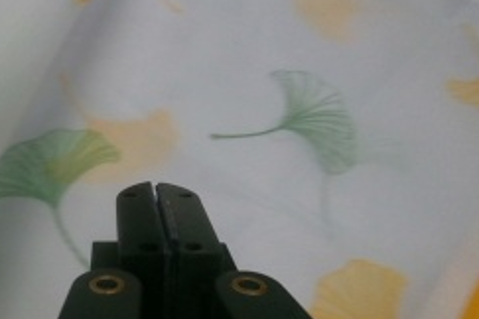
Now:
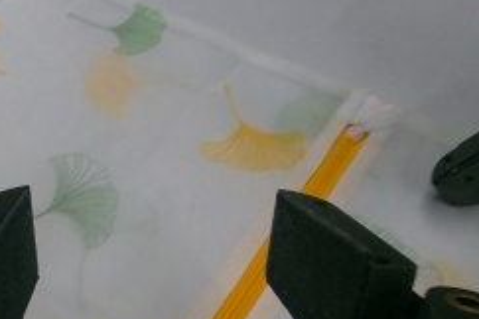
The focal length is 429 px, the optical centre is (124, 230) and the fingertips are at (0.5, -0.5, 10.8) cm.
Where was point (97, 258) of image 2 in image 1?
[341, 186]
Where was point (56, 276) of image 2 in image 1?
[296, 198]
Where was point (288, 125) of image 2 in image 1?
out of view
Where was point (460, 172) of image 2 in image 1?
out of view
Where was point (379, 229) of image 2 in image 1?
out of view
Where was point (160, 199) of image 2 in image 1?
[407, 133]
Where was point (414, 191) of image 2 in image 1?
out of view
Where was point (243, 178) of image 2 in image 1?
out of view
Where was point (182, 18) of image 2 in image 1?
out of view
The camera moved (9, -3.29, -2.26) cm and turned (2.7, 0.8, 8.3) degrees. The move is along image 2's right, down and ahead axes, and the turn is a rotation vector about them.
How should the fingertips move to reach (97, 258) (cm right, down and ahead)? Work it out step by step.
Same point in image 1: (341, 186)
Lens distortion: small
Corrected for the turn = (341, 186) rotated by (-2.7, -0.8, -8.3) degrees = (325, 176)
Disparity in x = 325 - 97 = 228 px
Pixels from centre = 325 - 124 = 201 px
Depth = (focal length * move right - pixels from centre * move ahead) / disparity = (429 * 9 - 201 * (-2.26)) / 228 = (3861 - (-454.26)) / 228 = 4315.26 / 228 = 18.9 cm
Right of the camera = (x - centre x) * depth / focal length = (97 - 124) * 18.9 / 429 = -1.2 cm
Down from the camera = (y - centre y) * depth / focal length = (258 - 230) * 18.9 / 429 = 1.2 cm
From the fingertips = (right, down, depth) - fingertips = (-1.2, 1.2, 18.9) - (0.5, -0.5, 10.8) = (-1.7, 1.7, 8.1) cm
Would closing now pinch that exact spot? no
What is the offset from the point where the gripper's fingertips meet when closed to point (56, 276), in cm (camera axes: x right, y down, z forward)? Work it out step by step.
Same point in image 1: (296, 198)
Lens distortion: small
Corrected for the turn = (296, 198) rotated by (-2.7, -0.8, -8.3) degrees = (284, 195)
Disparity in x = 284 - 56 = 228 px
Pixels from centre = 284 - 124 = 160 px
Depth = (focal length * move right - pixels from centre * move ahead) / disparity = (429 * 9 - 160 * (-2.26)) / 228 = (3861 - (-361.6)) / 228 = 4222.6 / 228 = 18.5 cm
Right of the camera = (x - centre x) * depth / focal length = (56 - 124) * 18.5 / 429 = -2.9 cm
Down from the camera = (y - centre y) * depth / focal length = (276 - 230) * 18.5 / 429 = 2.0 cm
From the fingertips = (right, down, depth) - fingertips = (-2.9, 2.0, 18.5) - (0.5, -0.5, 10.8) = (-3.4, 2.5, 7.7) cm
Would closing now pinch that exact spot? no
